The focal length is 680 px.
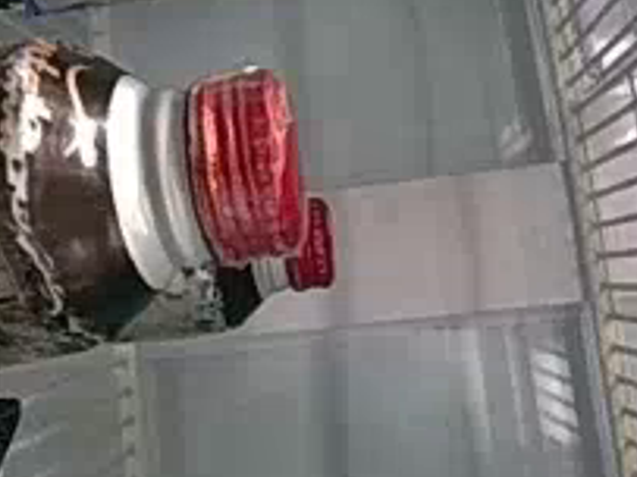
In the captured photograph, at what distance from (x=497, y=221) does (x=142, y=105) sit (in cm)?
31.2

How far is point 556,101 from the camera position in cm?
41.3

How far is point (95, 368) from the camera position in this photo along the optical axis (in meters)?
0.379

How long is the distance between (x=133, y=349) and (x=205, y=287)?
0.181 meters

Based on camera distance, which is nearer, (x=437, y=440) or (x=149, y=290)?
(x=149, y=290)

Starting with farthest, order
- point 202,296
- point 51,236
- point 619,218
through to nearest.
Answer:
point 619,218 > point 202,296 > point 51,236

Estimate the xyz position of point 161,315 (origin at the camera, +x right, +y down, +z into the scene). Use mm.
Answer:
(-60, 29, 259)

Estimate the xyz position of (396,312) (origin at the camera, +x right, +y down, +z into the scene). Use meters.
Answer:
(0.045, 0.043, 0.408)

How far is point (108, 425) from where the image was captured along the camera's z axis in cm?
38.7

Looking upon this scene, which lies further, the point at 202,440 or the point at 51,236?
the point at 202,440

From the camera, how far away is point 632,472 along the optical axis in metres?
0.385

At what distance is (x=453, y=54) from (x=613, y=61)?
3.91 inches

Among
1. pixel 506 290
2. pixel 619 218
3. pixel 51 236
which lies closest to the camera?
pixel 51 236

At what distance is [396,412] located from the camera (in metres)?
0.426

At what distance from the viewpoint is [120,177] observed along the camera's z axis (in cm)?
11.9

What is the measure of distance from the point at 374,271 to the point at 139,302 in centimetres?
28.8

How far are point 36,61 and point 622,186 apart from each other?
306mm

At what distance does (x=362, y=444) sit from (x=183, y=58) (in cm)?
27.1

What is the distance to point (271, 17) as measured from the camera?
43.9 centimetres

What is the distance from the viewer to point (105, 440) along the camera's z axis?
0.383 metres

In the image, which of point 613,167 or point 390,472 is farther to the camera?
point 390,472

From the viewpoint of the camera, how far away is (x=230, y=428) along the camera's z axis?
1.411 ft

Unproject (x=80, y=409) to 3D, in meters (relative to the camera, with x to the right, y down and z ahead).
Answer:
(-0.125, 0.090, 0.355)
